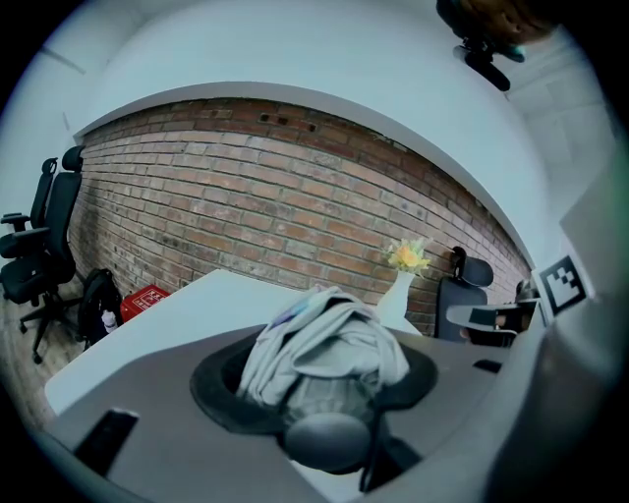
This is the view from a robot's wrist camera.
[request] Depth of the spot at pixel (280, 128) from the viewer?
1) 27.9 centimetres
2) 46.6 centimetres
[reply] 2
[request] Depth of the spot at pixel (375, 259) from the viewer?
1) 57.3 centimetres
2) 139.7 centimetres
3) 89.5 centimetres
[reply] 1
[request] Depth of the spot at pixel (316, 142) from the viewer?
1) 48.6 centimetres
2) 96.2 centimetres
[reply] 1
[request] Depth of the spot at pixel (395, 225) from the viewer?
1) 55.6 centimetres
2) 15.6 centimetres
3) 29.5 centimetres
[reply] 1
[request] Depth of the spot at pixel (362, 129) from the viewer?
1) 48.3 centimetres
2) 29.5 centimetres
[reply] 1
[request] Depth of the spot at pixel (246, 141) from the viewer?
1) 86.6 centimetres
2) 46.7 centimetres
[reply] 2
